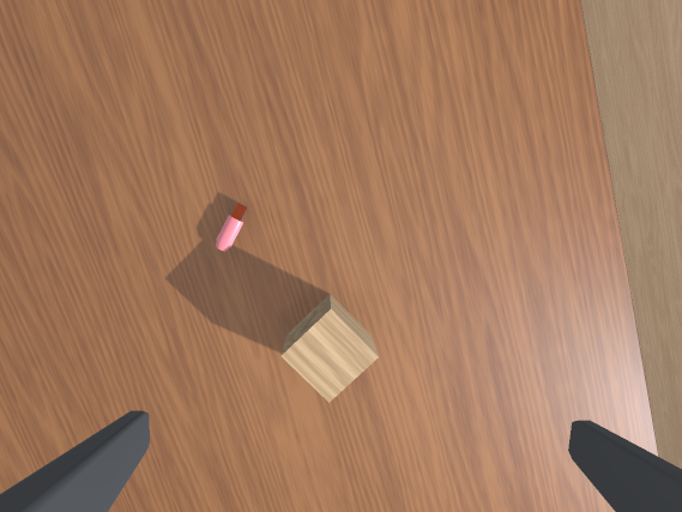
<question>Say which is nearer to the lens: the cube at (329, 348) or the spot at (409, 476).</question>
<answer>Between the cube at (329, 348) and the spot at (409, 476), the one that comes first in depth is the cube at (329, 348).</answer>
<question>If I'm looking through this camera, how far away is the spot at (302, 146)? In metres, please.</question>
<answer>The spot at (302, 146) has a depth from the camera of 0.329 metres.</answer>
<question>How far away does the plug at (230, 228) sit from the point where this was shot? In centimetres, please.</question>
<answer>Relative to the camera, the plug at (230, 228) sits at a depth of 32.3 centimetres.</answer>
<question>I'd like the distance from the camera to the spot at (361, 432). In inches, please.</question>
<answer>The distance between the lens and the spot at (361, 432) is 14.3 inches.</answer>
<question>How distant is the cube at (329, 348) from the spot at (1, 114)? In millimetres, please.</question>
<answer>In the real scene, the spot at (1, 114) and the cube at (329, 348) are separated by 322 millimetres, point to point.</answer>
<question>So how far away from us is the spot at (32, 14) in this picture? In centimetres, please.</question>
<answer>Seen from the camera, the spot at (32, 14) lies at a depth of 30.8 centimetres.</answer>
